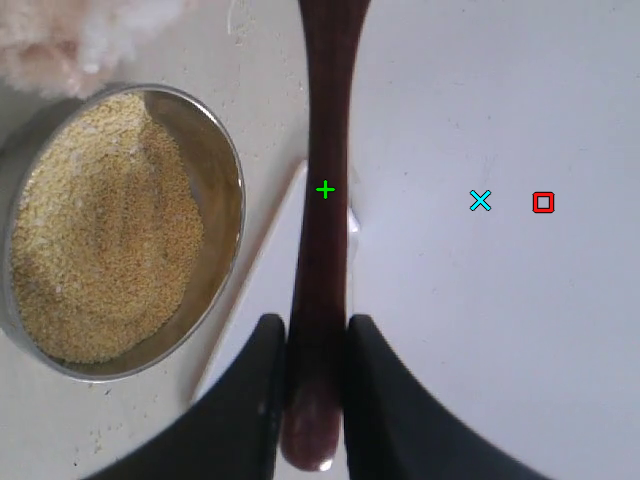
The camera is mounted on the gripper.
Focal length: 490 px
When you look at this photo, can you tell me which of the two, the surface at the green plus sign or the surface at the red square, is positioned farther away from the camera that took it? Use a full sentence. Of the surface at the green plus sign and the surface at the red square, the one sitting further away is the surface at the red square.
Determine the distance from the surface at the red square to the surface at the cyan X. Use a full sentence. A straight line from the surface at the red square to the surface at the cyan X would be 5.8 centimeters long.
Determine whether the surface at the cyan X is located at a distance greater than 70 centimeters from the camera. No.
